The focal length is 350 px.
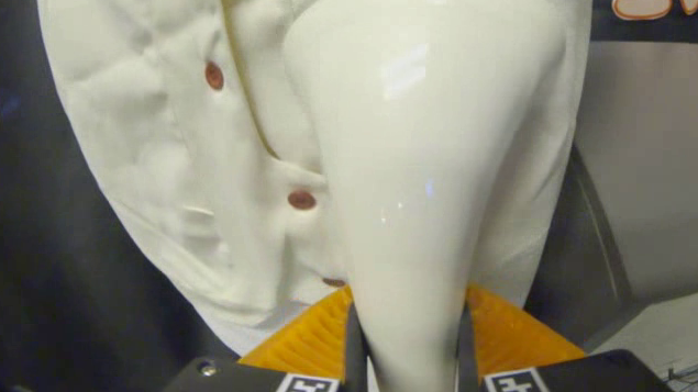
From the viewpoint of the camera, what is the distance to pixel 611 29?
1.158 ft

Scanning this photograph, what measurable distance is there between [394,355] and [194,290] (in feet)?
0.74

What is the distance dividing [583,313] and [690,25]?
54.8cm

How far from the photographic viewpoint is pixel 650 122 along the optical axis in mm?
184

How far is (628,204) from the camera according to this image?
157 millimetres

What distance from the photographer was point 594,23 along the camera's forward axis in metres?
0.36

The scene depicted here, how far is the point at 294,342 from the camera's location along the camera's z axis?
0.10 m

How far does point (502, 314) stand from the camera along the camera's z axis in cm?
10.8

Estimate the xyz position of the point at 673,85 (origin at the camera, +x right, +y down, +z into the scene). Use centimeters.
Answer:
(27.7, -9.6, 19.4)

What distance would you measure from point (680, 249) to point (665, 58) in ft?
0.79

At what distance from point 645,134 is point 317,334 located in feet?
0.81

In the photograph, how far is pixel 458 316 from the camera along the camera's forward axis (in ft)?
0.36

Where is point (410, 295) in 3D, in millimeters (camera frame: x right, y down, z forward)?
(18, 36, 106)

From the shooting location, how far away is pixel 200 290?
0.27 metres

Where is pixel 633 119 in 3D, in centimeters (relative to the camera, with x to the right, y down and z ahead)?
(20.5, -5.5, 19.1)

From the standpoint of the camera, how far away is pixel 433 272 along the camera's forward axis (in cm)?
10.4

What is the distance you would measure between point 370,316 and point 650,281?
13.8cm
